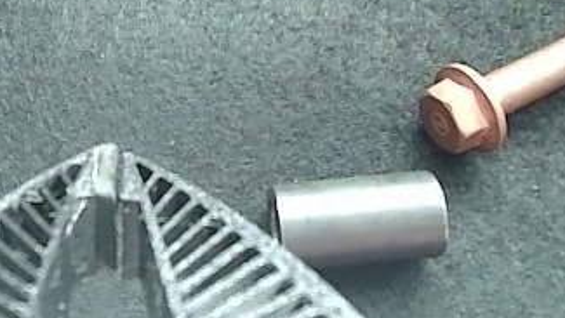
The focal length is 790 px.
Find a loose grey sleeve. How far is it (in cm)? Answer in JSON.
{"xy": [362, 219], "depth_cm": 14.4}
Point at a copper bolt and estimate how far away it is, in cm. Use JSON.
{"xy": [551, 66], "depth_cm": 16.5}
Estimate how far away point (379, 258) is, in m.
0.146
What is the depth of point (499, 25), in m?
0.180
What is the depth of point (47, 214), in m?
0.112
